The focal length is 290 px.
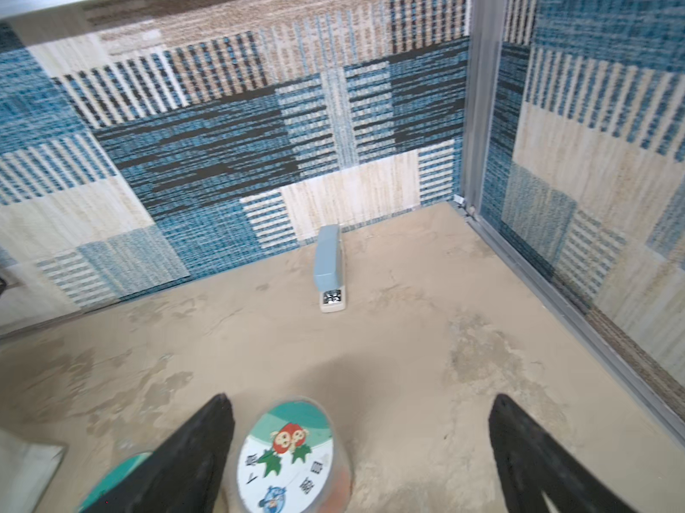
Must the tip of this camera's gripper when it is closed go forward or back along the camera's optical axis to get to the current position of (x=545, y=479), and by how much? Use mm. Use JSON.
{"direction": "back", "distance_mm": 29}

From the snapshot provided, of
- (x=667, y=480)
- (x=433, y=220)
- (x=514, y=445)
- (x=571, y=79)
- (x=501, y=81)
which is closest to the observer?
(x=514, y=445)

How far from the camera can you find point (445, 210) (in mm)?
539

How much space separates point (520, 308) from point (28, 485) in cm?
59.8

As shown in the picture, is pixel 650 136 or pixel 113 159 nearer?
pixel 650 136

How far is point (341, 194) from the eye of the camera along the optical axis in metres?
0.54

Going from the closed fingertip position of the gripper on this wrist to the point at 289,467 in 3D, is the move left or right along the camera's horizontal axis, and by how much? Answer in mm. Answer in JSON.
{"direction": "left", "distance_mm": 46}

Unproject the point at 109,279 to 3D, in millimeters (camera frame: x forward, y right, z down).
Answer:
(543, -412, 38)

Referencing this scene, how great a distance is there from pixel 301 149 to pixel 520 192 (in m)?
0.36

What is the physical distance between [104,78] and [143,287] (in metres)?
0.33

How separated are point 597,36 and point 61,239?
747 mm

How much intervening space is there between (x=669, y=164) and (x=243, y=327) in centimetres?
50.9

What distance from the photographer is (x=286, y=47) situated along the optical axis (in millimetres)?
396

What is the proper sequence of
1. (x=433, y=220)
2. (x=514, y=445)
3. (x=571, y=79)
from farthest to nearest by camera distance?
(x=433, y=220)
(x=571, y=79)
(x=514, y=445)

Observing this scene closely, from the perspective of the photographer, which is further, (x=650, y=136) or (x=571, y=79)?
(x=571, y=79)

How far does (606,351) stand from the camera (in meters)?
0.34

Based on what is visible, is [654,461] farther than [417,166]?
No

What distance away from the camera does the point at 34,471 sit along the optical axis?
13.72 inches

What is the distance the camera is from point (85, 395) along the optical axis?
16.45 inches

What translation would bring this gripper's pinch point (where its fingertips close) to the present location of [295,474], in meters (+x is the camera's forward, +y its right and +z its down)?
(0.124, -0.041, 0.102)

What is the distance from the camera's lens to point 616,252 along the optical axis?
0.30 meters

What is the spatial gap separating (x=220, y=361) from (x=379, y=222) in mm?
339

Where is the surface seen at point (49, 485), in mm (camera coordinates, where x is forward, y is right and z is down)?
(342, -321, 235)

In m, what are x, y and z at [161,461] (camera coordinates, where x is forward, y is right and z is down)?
(0.071, -0.042, 0.044)

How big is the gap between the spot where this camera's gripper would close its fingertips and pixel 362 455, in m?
0.24

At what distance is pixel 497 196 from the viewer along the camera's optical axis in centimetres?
50.3

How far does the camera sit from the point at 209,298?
0.50m
